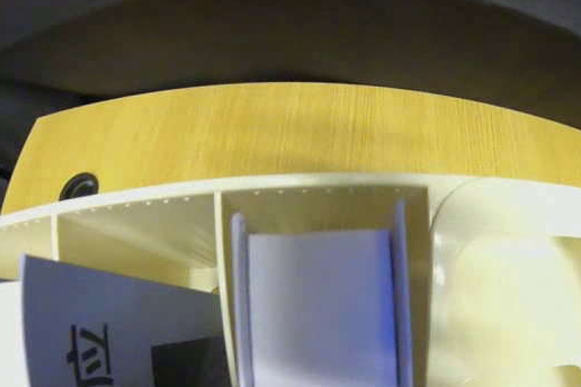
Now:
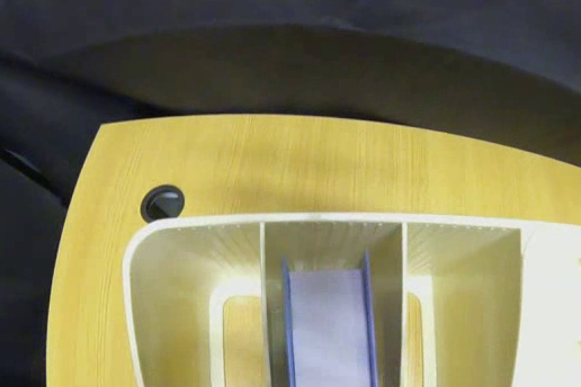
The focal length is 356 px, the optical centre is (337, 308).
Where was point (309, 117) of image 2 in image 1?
[237, 84]
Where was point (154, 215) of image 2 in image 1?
[79, 197]
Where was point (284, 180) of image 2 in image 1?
[201, 155]
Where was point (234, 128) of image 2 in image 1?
[158, 105]
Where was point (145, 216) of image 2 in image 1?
[70, 200]
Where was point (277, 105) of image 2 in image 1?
[200, 74]
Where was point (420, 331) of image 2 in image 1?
hidden
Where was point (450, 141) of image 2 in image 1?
[407, 97]
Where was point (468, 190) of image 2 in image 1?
[427, 153]
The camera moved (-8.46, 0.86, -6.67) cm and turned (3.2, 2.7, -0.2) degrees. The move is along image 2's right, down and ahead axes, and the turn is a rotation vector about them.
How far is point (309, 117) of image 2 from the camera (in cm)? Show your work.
Same point in image 1: (237, 84)
Lens distortion: too large to triangulate
Estimated depth ≈ 37.1 cm
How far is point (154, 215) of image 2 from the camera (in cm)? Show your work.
Same point in image 1: (79, 197)
Lens distortion: too large to triangulate
Estimated depth ≈ 34.3 cm
